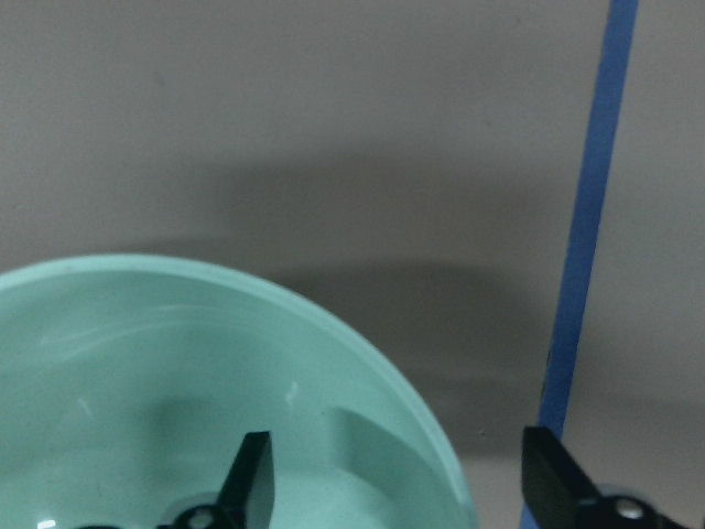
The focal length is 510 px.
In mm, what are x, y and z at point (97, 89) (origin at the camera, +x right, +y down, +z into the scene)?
(-82, -55, 160)

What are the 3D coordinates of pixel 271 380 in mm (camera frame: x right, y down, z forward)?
(-28, 39, 169)

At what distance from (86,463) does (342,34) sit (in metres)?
0.162

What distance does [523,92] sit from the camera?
16.5 centimetres

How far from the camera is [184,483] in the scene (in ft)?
0.563

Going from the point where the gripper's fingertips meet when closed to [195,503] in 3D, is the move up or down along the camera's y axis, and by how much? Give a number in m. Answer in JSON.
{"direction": "down", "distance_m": 0.023}

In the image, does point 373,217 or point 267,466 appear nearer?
point 267,466

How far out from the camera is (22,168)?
16.2cm

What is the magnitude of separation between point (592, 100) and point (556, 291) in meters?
0.064

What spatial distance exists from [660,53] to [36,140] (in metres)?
0.203

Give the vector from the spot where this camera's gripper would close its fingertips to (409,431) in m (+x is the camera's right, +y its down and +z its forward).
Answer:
(0.006, -0.002, 0.011)

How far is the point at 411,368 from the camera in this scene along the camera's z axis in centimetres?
17.5

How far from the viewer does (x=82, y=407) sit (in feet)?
0.541

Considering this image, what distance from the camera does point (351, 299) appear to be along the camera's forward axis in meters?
0.171

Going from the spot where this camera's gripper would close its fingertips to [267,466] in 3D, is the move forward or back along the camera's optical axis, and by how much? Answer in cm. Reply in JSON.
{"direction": "back", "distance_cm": 2.2}

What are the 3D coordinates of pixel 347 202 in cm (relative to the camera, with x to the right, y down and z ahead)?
(-0.3, -2.0, 16.7)

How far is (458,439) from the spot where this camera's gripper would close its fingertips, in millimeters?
30

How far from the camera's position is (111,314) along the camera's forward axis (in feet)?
0.529

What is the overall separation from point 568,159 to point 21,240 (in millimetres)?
181

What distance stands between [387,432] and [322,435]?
22 millimetres

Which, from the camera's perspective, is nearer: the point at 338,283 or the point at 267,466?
the point at 267,466

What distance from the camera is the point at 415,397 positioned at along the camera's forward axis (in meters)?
0.175

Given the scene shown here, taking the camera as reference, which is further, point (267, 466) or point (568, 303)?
point (568, 303)

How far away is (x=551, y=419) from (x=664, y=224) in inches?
3.04

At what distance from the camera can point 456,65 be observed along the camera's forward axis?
0.536 feet
